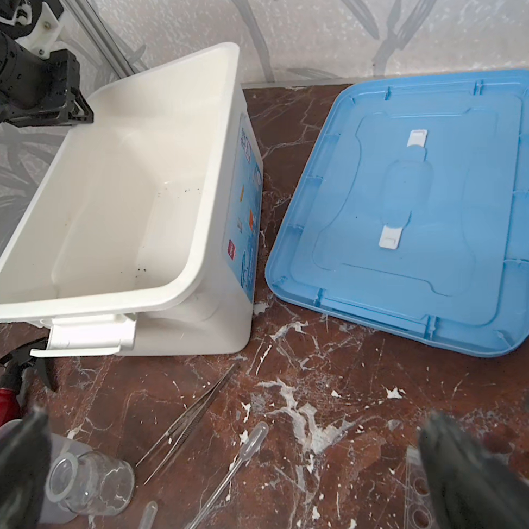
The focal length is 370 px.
After flipping this image so top swaps with bottom, is the blue lid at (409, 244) on the left or right? Answer: right
If you crop this photo from the top edge downward, is the blue lid the last of the two to be cut away, compared with the plastic pipette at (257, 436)? Answer: no
If this photo were rotated 180 degrees, which side of the plastic pipette would the blue lid be on: right or left? Answer: left
